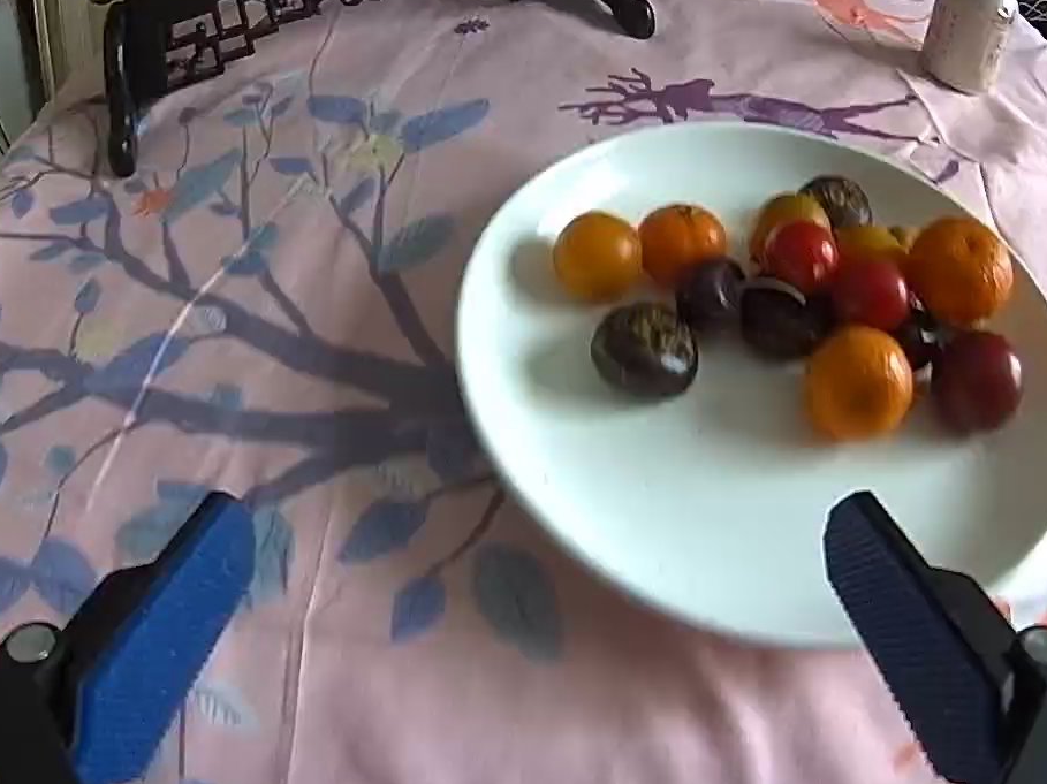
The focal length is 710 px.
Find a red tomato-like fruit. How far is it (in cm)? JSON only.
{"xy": [802, 252], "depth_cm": 25.8}
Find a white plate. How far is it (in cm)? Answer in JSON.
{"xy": [699, 501], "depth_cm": 23.1}
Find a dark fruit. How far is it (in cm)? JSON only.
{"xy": [642, 345], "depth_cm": 24.8}
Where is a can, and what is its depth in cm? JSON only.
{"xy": [975, 7], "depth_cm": 40.2}
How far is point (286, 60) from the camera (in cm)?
46.8
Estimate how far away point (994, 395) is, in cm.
22.5
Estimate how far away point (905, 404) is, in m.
0.226
